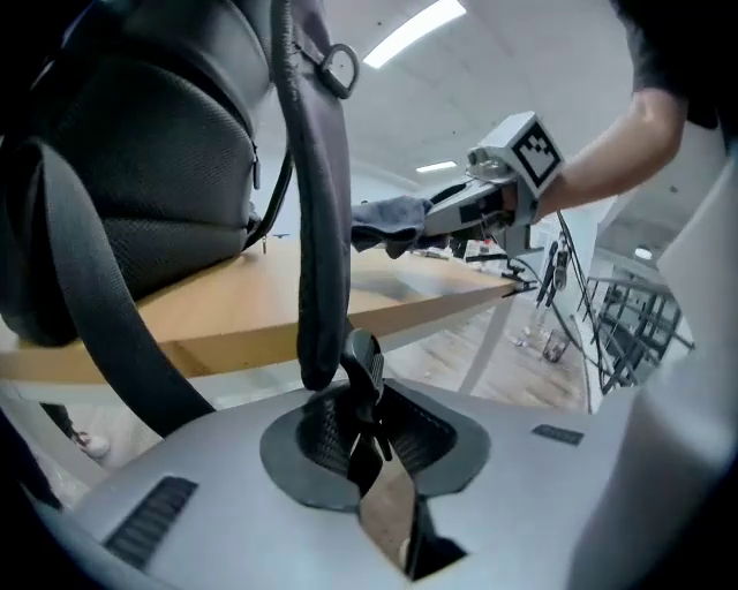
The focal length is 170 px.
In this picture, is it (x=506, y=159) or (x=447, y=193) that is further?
(x=447, y=193)

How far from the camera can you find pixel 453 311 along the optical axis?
0.629 ft

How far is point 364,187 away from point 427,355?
493.4cm

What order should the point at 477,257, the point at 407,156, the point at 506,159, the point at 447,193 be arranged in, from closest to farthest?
the point at 506,159
the point at 447,193
the point at 477,257
the point at 407,156

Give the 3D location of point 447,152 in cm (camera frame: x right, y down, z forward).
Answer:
(223.6, -406.2, 392.0)

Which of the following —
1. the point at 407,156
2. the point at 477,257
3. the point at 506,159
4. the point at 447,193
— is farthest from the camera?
the point at 407,156

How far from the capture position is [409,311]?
0.145 metres

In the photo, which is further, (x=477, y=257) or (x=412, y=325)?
(x=477, y=257)

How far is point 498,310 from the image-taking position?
0.548 meters

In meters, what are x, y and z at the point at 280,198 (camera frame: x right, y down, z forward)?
(-0.136, -0.147, 0.231)

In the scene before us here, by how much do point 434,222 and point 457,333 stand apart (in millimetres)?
1812

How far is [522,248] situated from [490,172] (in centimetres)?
10.5

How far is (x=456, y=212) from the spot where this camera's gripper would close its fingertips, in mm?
177

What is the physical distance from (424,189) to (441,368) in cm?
617.6

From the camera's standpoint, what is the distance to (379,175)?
467.4 cm

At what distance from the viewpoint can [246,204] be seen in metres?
0.193

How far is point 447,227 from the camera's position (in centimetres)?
18.1

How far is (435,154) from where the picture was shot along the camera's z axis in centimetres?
419.2

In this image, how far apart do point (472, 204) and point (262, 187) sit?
4.728m

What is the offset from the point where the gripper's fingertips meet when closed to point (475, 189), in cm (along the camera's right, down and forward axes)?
(10.8, -16.8, 4.7)

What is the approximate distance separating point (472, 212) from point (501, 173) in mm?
53

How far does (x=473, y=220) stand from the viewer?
17.0 cm

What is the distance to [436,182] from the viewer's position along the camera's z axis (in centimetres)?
518.6

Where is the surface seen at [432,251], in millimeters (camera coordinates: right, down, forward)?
(216, -146, 567)

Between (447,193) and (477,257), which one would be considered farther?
(477,257)
